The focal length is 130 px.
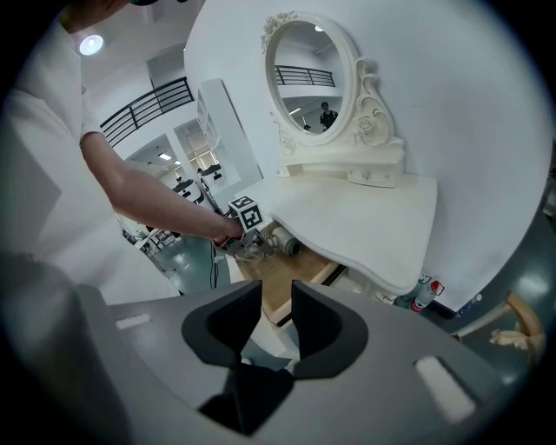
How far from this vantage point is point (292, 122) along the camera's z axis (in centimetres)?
66.1

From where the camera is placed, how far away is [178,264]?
1.889 metres

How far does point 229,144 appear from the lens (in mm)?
1236

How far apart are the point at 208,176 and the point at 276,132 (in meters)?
2.130

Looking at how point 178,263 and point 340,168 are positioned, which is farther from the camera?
point 178,263

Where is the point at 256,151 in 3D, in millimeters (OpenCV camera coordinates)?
(-230, -722, 1288)

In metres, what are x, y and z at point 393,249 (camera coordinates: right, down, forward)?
(0.210, 0.055, 0.191)

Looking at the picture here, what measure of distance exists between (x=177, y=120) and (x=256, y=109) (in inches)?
119.15

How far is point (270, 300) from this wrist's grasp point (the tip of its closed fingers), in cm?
29.3

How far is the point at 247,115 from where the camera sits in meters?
1.011

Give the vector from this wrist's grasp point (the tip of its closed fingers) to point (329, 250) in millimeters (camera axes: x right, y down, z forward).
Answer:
(111, 10, 147)

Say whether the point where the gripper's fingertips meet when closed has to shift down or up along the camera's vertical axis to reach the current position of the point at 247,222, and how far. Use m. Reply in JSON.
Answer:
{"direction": "up", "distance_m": 0.047}

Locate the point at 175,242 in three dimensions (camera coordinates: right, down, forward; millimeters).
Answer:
(-2526, 546, 2739)

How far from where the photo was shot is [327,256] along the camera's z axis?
25.6 cm

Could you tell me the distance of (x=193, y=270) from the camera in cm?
163.7

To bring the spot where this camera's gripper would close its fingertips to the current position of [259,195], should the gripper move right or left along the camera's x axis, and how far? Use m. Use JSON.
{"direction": "left", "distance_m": 0.099}

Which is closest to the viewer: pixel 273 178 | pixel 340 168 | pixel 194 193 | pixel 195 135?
pixel 340 168

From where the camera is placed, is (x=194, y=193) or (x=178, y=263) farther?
(x=194, y=193)

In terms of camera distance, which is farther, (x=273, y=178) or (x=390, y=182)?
(x=273, y=178)

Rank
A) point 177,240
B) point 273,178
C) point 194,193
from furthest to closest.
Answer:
1. point 177,240
2. point 194,193
3. point 273,178

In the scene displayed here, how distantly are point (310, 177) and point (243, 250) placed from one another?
1.613ft

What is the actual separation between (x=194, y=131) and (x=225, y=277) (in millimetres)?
4371

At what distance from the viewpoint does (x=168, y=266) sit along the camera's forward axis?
1.945m

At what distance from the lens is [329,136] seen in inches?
19.93

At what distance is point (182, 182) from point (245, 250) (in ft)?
8.753

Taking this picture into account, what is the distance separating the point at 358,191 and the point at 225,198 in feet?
4.326

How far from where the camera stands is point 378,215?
0.273 meters
